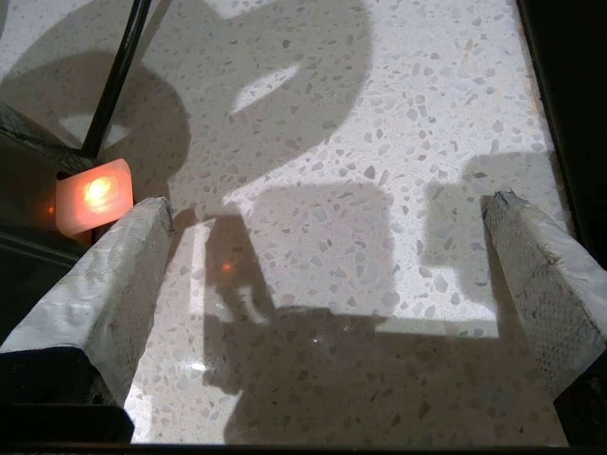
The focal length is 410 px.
Pixel (236, 348) sits 14.0cm from the camera.
Pixel (555, 68) lies at roughly 13.1cm from the camera.
Depth-wise, pixel (418, 130) exceeds pixel (524, 389) by 3.1cm.
The distance of pixel (458, 192) from pixel (524, 389) is about 6.0cm.
The photo places pixel (157, 396) at a depth of 14.2cm.
The camera is separated from pixel (541, 23) by 13.6cm.
